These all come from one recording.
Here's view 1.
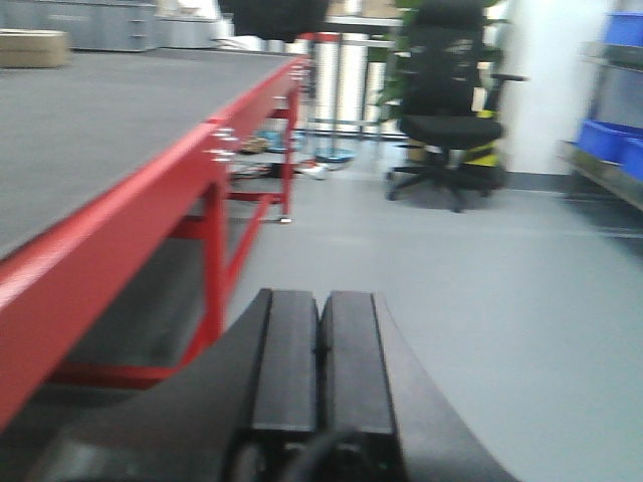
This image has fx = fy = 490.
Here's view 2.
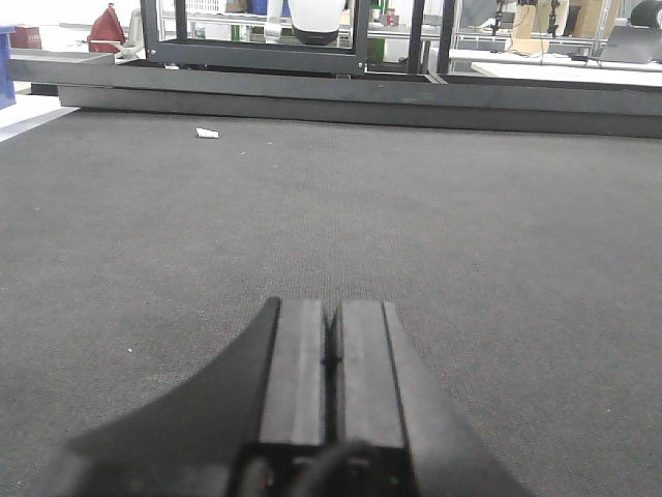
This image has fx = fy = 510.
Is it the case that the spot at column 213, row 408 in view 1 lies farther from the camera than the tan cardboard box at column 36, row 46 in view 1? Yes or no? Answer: no
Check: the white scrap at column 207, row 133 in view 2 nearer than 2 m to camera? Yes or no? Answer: yes
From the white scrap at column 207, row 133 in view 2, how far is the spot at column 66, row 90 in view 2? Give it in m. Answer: around 0.32 m
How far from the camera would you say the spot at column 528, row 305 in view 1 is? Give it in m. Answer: around 1.85 m
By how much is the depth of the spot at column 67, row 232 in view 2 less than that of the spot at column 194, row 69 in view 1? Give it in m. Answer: 1.09 m
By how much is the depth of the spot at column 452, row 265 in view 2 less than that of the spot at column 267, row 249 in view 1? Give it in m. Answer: 1.76 m
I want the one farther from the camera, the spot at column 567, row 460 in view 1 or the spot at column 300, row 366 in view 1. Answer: the spot at column 567, row 460 in view 1
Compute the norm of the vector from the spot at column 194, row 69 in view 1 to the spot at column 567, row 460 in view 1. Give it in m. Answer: around 1.49 m
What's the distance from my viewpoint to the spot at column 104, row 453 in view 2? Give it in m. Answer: around 0.06 m
